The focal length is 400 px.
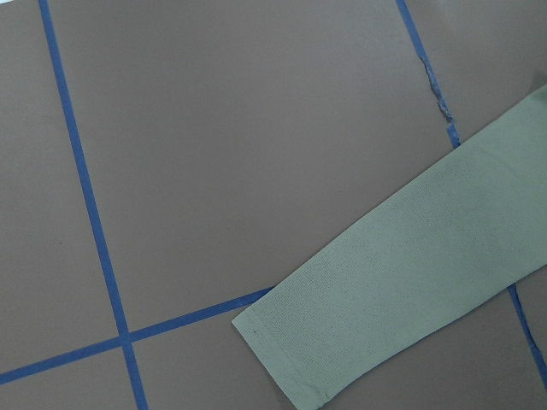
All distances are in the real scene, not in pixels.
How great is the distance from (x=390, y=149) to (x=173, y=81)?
25.4 centimetres

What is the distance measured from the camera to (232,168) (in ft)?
1.420

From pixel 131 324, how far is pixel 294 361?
170 millimetres

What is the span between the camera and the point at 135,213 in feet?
1.381

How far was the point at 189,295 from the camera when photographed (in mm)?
411

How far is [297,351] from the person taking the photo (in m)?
0.406

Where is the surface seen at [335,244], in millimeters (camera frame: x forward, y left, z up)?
(424, -66, -40)

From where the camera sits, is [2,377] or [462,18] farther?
[462,18]

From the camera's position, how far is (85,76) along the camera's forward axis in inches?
17.35

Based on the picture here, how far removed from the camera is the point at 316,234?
1.399ft

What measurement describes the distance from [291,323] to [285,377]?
53mm

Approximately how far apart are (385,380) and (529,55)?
1.341 ft

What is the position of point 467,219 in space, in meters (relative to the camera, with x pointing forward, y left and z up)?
(0.435, -0.212, -0.014)

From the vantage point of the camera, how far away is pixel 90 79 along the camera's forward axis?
44.0cm

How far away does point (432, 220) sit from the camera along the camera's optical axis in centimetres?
43.3

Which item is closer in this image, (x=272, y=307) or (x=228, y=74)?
(x=272, y=307)

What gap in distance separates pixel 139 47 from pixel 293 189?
9.32 inches

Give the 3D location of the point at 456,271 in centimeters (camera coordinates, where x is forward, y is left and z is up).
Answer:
(42.6, -19.6, -6.9)

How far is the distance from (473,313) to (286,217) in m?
0.223

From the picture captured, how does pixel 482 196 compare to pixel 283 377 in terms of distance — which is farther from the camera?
pixel 482 196

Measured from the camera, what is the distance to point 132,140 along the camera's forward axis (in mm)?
432
